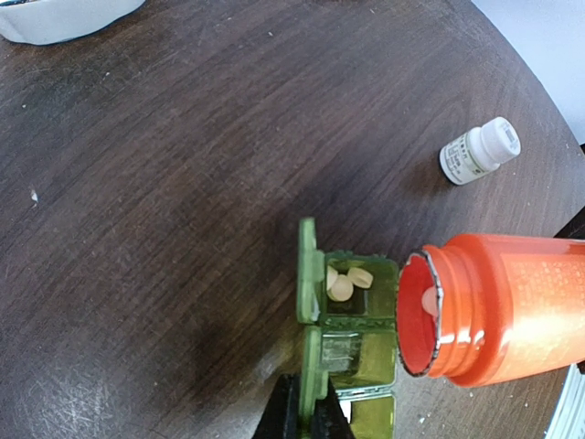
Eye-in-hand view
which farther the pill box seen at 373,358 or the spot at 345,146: The spot at 345,146.
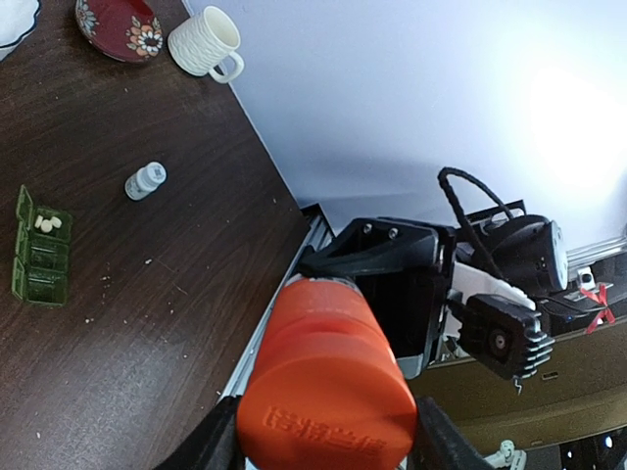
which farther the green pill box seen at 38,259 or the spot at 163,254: The spot at 163,254.
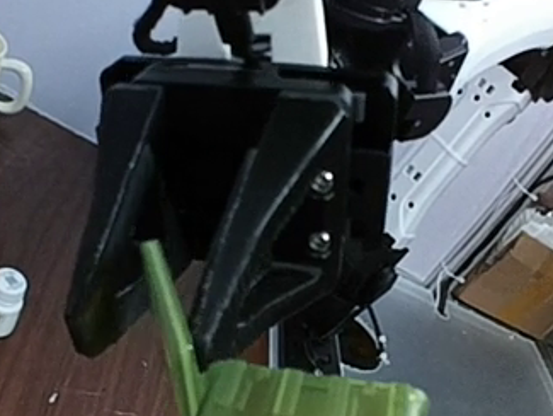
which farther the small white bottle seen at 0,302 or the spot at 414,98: The small white bottle seen at 0,302.
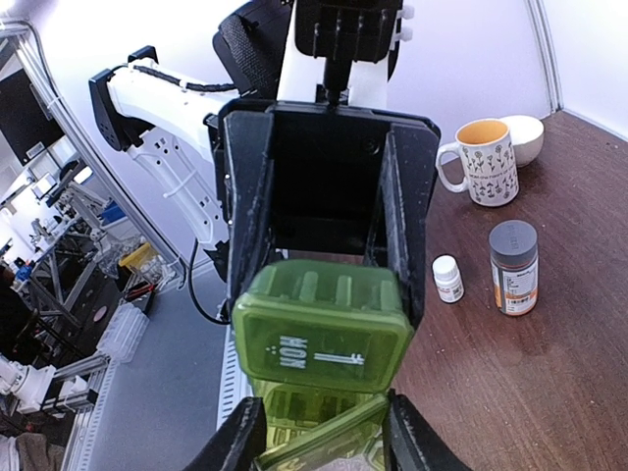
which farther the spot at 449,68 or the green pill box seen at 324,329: The spot at 449,68.
